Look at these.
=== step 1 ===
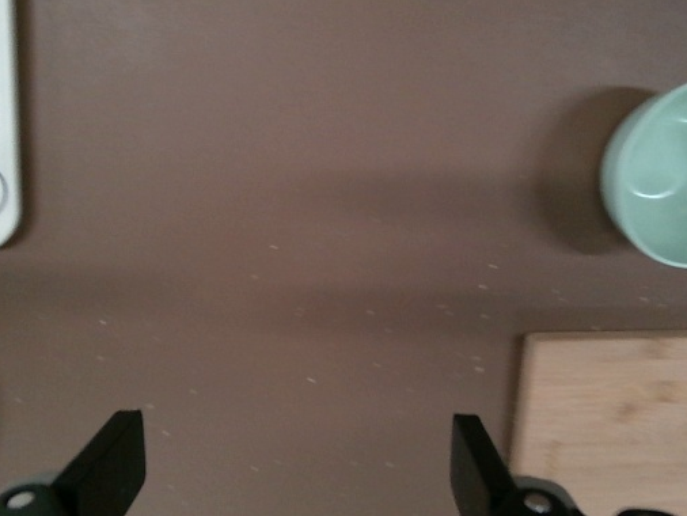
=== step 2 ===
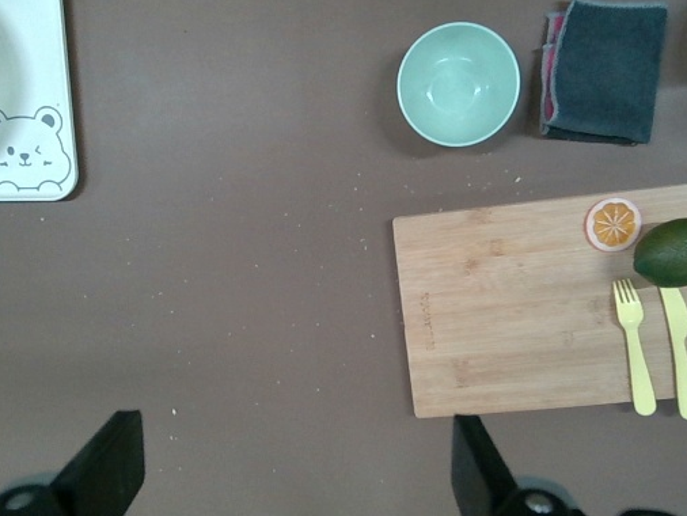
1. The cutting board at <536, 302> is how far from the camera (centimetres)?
58.6 centimeters
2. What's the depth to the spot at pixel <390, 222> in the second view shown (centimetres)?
59.8 centimeters
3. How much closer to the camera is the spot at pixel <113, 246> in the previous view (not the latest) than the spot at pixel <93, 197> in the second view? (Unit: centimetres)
25.6 centimeters
